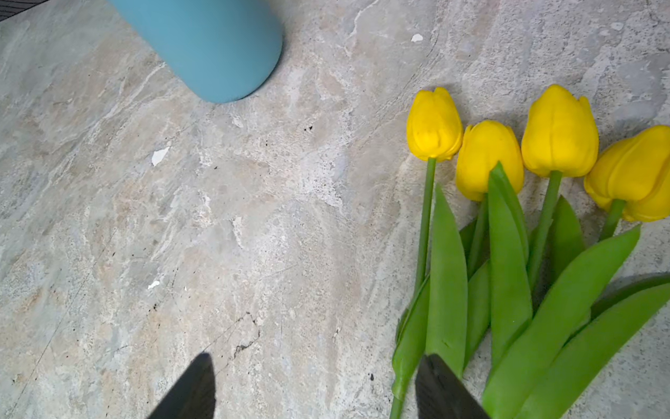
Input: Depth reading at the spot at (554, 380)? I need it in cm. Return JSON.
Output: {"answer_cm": 18.1}
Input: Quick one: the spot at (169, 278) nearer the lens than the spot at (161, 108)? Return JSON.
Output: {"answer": true}
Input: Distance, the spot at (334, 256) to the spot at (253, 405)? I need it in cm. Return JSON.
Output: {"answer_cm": 10.0}
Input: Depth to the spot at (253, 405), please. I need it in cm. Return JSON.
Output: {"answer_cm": 23.2}
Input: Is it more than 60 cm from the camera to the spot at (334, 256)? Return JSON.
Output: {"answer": false}
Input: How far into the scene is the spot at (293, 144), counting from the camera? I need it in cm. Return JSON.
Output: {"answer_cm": 28.5}
